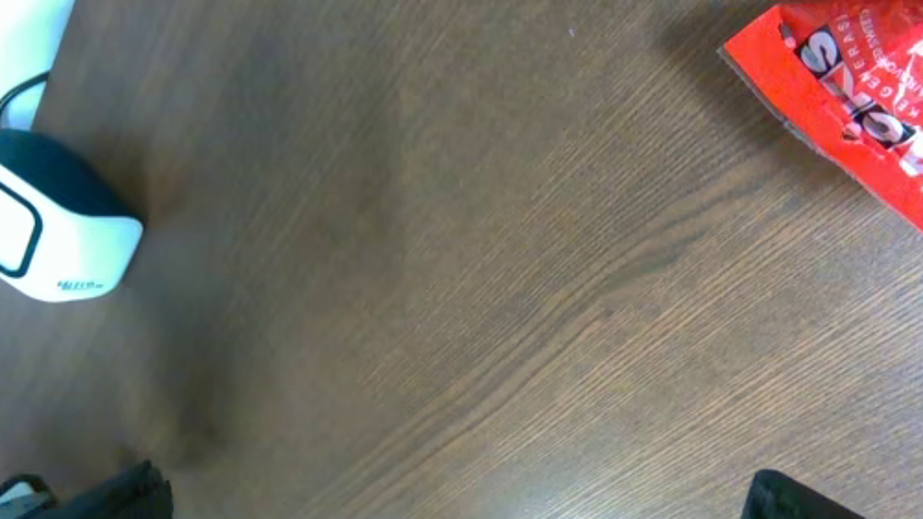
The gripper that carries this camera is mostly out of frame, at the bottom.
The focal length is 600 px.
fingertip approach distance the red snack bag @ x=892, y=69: 150 millimeters
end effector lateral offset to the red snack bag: Right by 153 millimeters
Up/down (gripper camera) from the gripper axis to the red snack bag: Up
